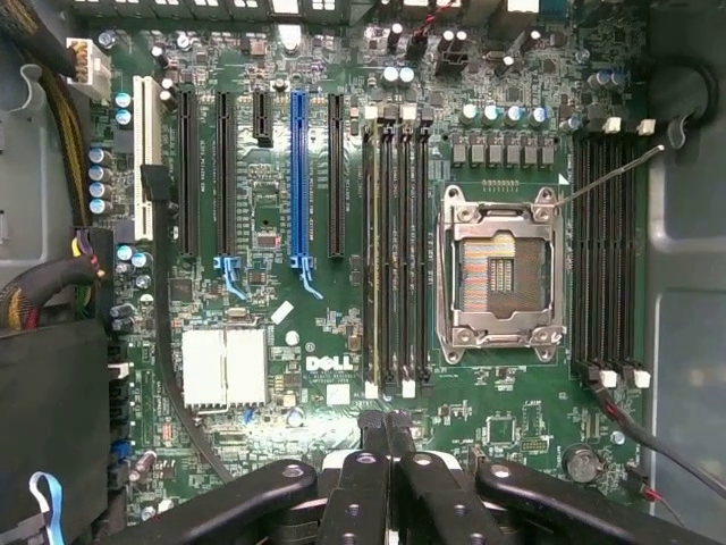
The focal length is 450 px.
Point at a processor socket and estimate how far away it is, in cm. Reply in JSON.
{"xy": [499, 270], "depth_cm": 25.9}
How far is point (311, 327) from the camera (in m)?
0.255
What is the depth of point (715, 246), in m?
0.225
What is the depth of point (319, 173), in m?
0.253
